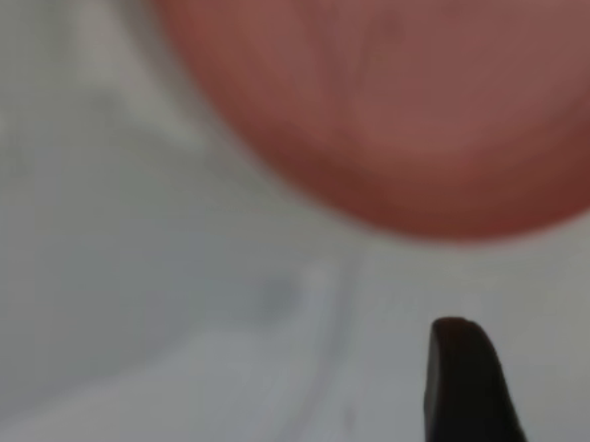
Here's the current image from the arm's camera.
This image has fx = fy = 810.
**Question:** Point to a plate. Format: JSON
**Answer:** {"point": [435, 40]}

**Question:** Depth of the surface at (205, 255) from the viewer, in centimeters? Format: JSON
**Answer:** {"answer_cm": 21.8}

